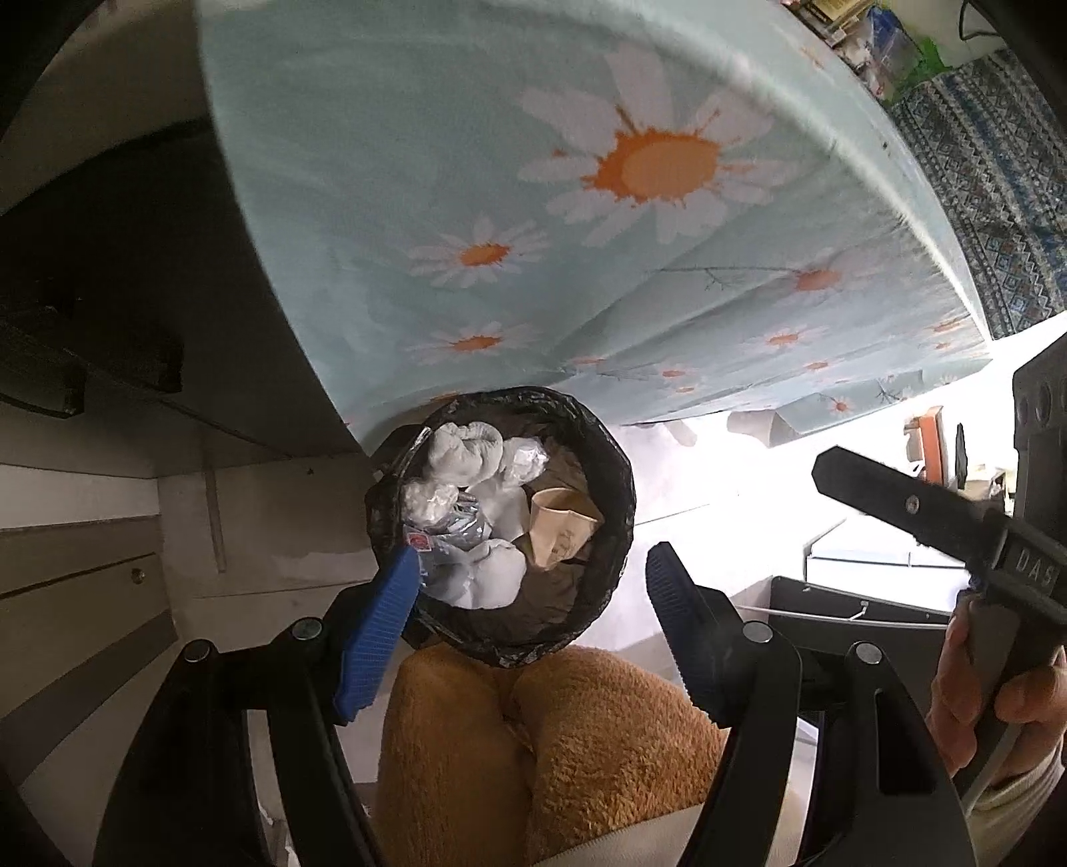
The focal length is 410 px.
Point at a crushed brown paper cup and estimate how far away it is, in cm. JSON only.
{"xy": [561, 527], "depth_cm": 42.1}
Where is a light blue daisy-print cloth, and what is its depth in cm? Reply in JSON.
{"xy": [534, 201], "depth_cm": 7.7}
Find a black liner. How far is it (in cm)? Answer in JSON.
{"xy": [604, 467], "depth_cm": 41.3}
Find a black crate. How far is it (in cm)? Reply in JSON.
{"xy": [861, 601], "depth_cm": 80.8}
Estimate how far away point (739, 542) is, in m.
1.19
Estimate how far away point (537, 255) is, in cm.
10.5
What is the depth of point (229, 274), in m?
0.08
